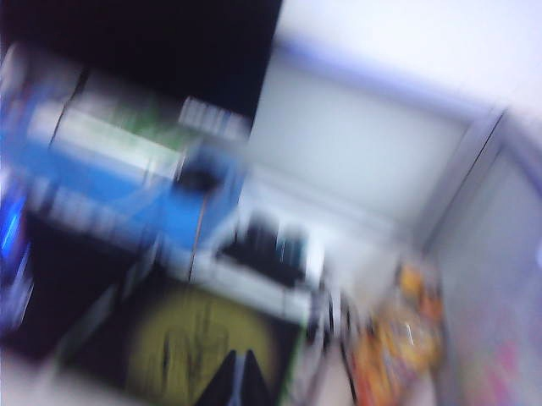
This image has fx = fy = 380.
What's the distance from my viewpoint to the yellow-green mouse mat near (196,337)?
Depth: 56.2 cm.
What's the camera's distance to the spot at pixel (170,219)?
Estimated at 68.3 cm.
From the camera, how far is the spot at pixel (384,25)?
Roughly 67.5 cm.
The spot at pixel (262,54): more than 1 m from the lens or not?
no
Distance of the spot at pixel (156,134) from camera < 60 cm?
no
